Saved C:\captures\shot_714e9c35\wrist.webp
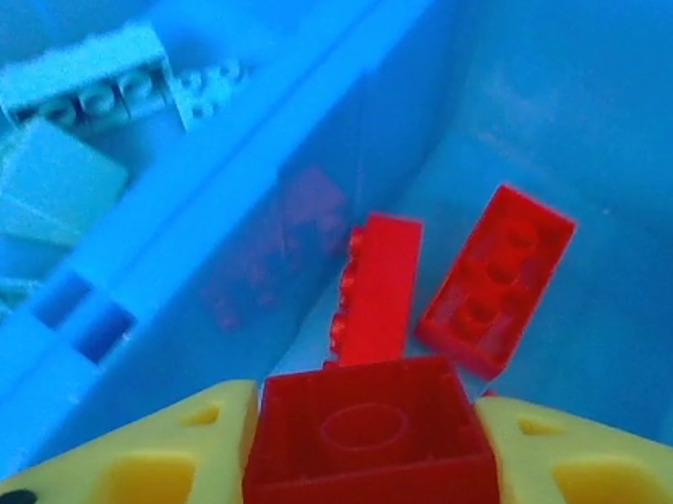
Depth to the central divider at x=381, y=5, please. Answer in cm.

approx. 16.4 cm

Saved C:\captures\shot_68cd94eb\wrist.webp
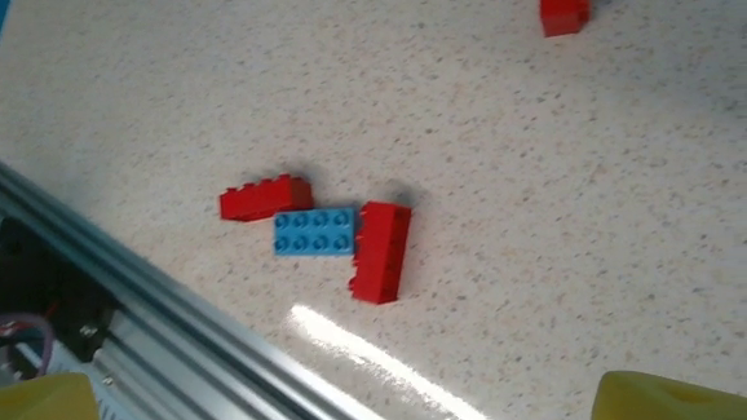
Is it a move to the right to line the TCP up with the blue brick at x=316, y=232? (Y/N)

N

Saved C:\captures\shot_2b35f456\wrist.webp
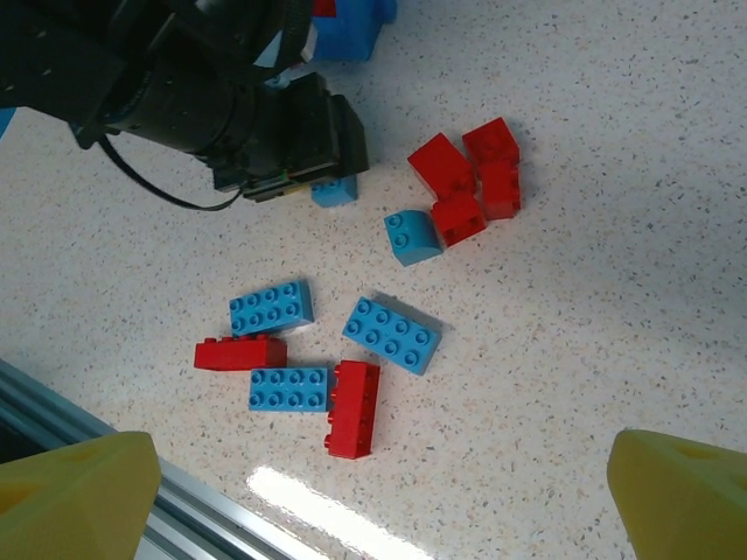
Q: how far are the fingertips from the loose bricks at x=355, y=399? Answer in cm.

approx. 21.7 cm

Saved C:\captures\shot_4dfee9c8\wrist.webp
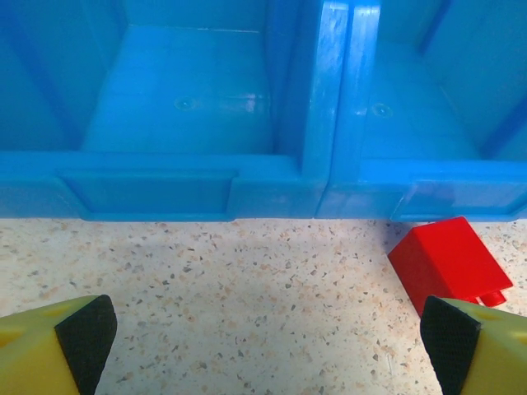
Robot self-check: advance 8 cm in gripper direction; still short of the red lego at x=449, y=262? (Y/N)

N

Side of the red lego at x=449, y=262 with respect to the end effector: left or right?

right

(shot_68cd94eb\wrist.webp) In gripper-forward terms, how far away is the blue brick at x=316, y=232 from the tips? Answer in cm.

approx. 23.9 cm

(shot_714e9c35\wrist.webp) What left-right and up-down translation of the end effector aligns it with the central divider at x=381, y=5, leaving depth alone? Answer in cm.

0.2 cm to the right / 4.2 cm up

